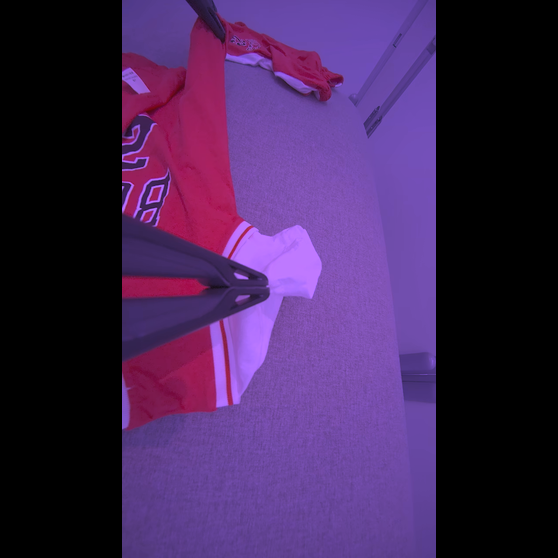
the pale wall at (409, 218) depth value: 642 millimetres
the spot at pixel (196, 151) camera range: 214 millimetres
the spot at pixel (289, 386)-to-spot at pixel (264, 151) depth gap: 101 millimetres
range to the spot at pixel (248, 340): 161 millimetres
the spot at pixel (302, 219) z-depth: 279 millimetres
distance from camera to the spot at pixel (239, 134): 291 millimetres
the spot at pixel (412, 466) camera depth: 452 millimetres
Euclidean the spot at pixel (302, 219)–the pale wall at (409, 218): 523 millimetres
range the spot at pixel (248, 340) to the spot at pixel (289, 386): 72 millimetres
